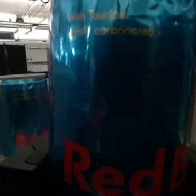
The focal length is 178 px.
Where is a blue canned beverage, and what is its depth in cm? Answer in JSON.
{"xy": [125, 98], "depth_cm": 5.4}
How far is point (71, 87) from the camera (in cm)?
5.8
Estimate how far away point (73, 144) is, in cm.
6.0
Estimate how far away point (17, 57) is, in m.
4.057
